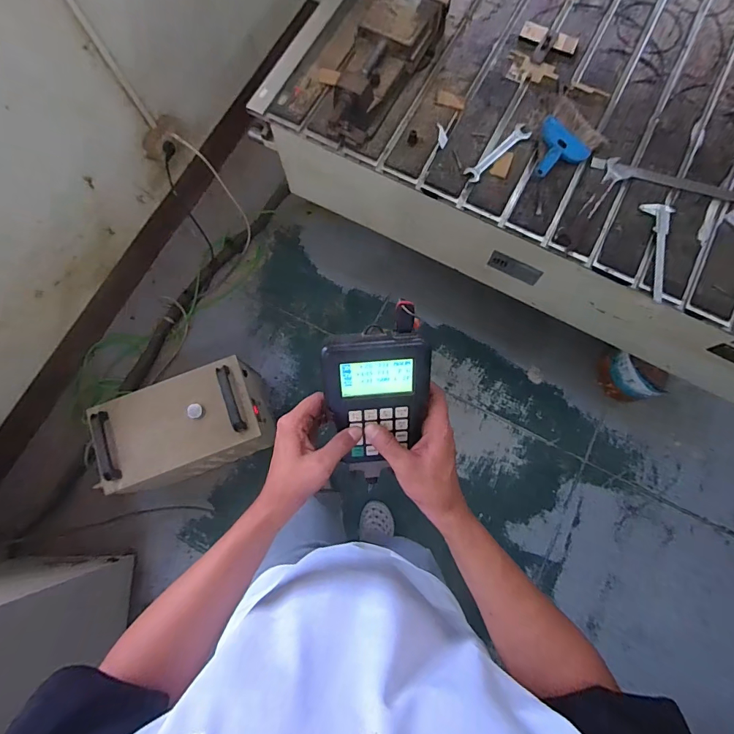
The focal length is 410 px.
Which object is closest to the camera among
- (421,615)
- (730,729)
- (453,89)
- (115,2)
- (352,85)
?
(421,615)

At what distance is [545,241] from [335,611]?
808 mm

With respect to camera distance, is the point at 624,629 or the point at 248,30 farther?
the point at 248,30

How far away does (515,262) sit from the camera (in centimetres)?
100.1

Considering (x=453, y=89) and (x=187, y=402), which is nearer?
(x=453, y=89)

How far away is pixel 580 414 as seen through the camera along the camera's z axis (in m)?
1.501

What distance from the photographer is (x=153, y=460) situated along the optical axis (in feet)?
3.987

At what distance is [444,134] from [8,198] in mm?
1180

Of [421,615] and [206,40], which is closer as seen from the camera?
[421,615]

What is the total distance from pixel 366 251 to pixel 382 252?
0.217 feet

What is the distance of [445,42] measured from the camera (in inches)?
39.39

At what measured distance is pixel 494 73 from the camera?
97.5cm

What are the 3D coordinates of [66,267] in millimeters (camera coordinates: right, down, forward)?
(-985, -324, 1348)

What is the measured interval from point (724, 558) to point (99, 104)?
8.177 ft

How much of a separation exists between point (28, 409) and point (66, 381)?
149 mm

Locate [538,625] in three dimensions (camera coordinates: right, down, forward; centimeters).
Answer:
(16.3, 24.6, 39.3)

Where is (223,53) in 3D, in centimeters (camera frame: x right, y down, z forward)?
(-54.6, -119.4, 156.6)

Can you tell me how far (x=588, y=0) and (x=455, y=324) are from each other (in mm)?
999

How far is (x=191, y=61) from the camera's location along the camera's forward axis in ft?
4.837

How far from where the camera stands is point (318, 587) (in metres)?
0.431

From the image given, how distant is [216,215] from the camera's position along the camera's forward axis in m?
1.669

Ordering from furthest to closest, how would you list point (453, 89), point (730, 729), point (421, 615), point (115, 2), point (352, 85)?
point (730, 729)
point (115, 2)
point (453, 89)
point (352, 85)
point (421, 615)

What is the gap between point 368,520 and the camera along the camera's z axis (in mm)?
1404
